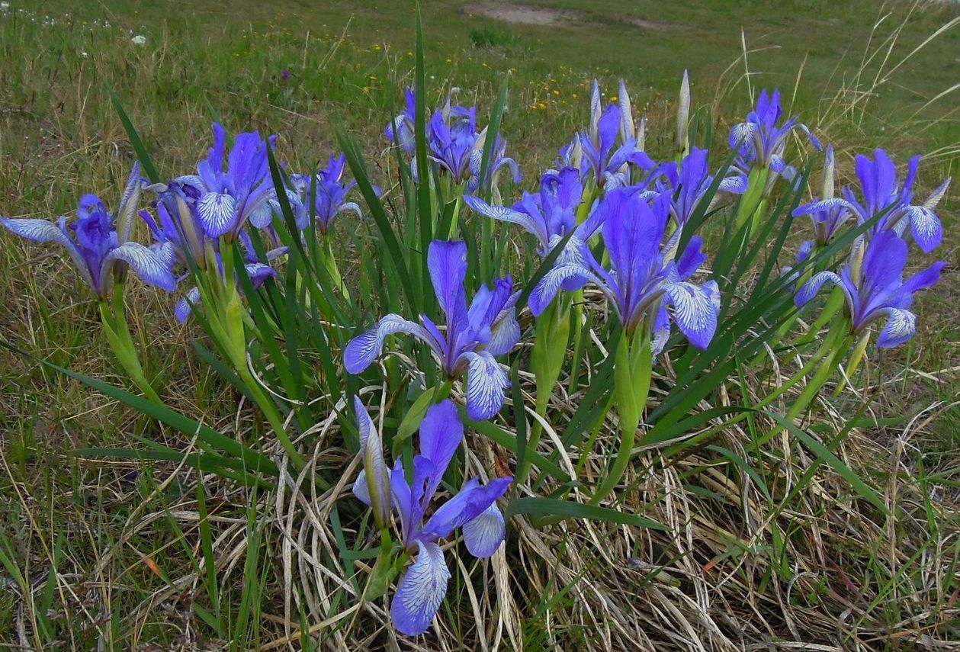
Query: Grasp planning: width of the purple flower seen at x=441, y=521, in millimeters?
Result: 62 mm.
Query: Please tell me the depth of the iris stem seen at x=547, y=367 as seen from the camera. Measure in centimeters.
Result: 47.9 cm.
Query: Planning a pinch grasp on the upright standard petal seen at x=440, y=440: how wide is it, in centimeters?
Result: 1.7 cm.
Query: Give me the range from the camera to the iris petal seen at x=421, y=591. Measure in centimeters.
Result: 39.7 cm.
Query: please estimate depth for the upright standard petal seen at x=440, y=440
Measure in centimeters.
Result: 43.1 cm.
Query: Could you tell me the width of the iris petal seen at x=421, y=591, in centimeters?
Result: 1.8 cm.
